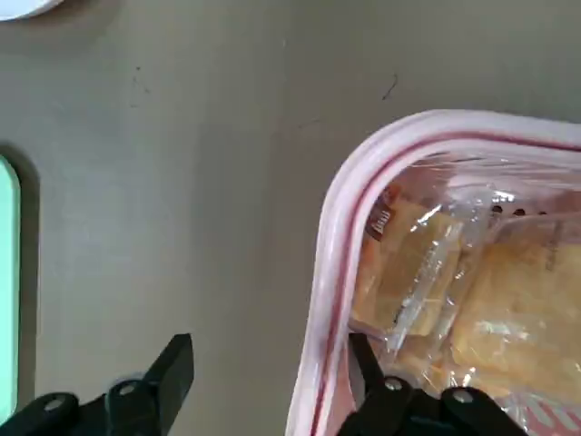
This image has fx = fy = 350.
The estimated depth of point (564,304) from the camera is 18.5 cm.
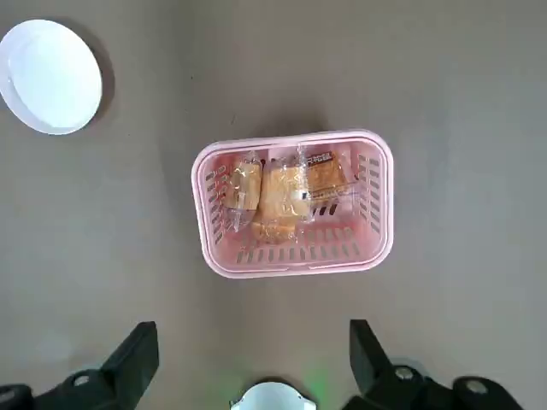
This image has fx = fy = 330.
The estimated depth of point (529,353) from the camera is 66.5 cm.
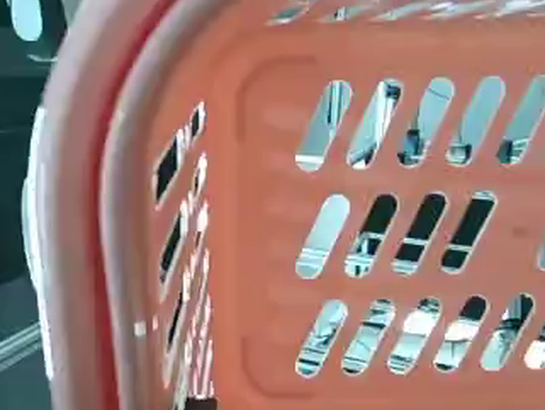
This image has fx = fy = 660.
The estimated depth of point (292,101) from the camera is 22.9 cm.
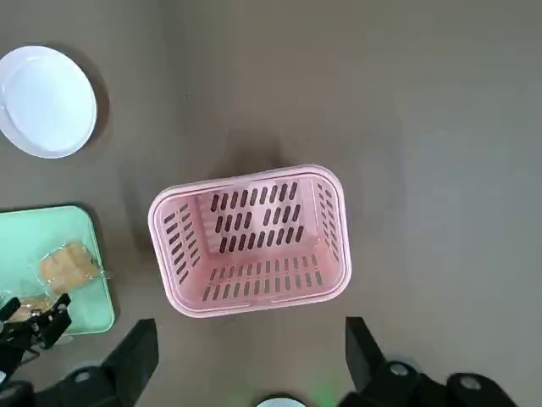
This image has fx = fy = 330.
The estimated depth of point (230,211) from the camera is 61.2 cm.
